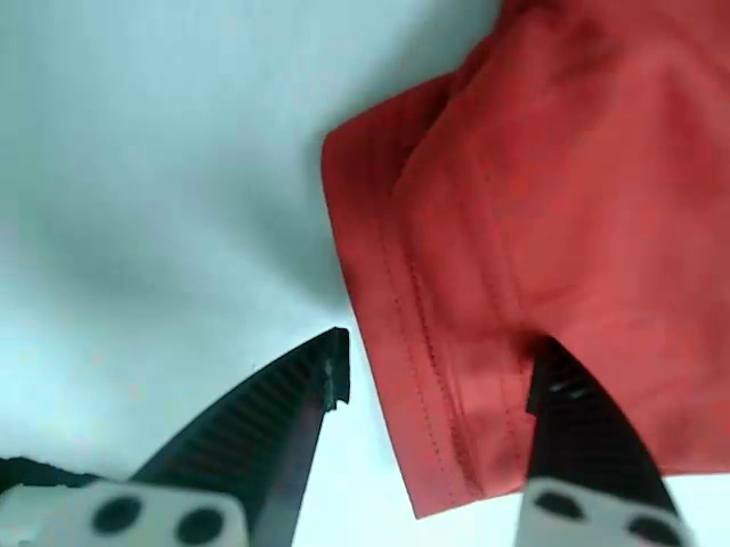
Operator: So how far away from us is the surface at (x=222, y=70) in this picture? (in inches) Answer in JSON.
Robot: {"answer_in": 4.0}
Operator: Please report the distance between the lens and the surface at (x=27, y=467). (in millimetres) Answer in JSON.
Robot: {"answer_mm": 151}
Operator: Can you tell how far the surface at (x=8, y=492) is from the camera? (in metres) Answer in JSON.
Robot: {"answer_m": 0.148}
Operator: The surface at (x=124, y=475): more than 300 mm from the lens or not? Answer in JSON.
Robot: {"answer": false}
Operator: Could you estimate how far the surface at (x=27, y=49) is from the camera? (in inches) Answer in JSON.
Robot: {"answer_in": 4.0}
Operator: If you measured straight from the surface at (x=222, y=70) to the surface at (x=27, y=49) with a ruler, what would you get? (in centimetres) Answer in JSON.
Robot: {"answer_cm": 3.9}
